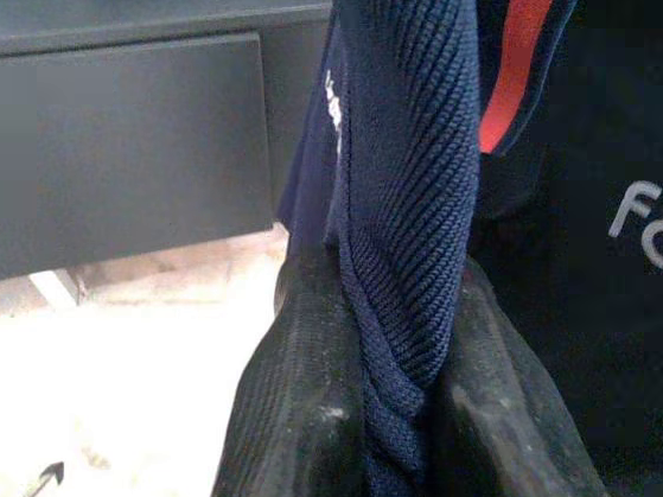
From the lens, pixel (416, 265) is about 2.3 inches away.
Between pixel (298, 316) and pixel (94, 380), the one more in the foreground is pixel (298, 316).
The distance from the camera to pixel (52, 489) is 28.9 inches.
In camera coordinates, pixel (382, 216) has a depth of 2.4 inches.
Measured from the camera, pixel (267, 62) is 19.9 inches away.
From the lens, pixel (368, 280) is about 2.5 inches away.
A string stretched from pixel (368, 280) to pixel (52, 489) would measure 34.0 inches.
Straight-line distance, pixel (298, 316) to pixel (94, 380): 35.0 inches.
